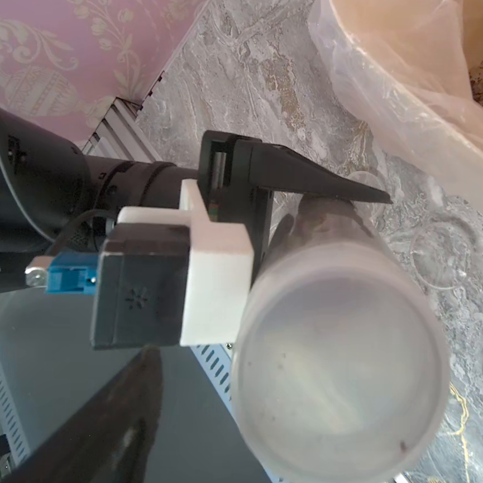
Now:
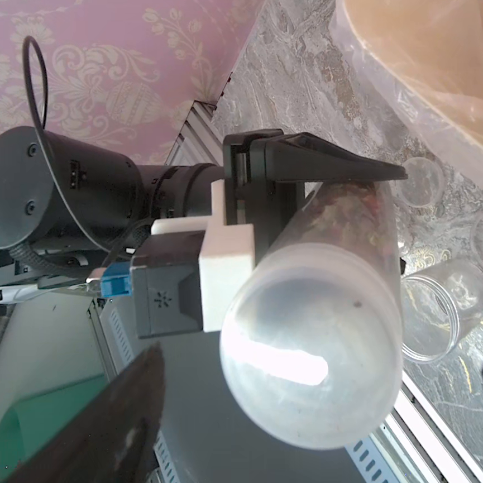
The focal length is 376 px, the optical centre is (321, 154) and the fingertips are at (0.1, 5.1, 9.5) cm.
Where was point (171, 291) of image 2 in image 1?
[149, 289]
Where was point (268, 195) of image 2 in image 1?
[249, 200]
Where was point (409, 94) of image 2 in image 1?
[398, 91]
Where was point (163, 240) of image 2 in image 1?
[138, 230]
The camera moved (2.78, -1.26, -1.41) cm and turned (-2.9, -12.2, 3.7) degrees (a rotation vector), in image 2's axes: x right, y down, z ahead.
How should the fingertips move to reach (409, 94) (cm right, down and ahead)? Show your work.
Match in image 1: (398, 91)
Lens distortion: small
With the camera's turn undone = (398, 91) rotated by (2.9, 12.2, -3.7) degrees = (483, 58)
Parallax in x = 483 - 409 = 74 px
Pixels from centre = 483 - 321 = 162 px
Depth = (focal length * move right - pixels from centre * move ahead) / parallax = (376 * 2.78 - 162 * (-1.41)) / 74 = (1045.28 - (-228.42)) / 74 = 1273.7 / 74 = 17.2 cm
Right of the camera ~ 4.0 cm
Down from the camera ~ -2.6 cm
Offset = (right, down, depth) - fingertips = (4.0, -2.6, 17.2) - (0.1, 5.1, 9.5) = (3.9, -7.7, 7.7) cm
Would the fingertips close on that exact spot? no
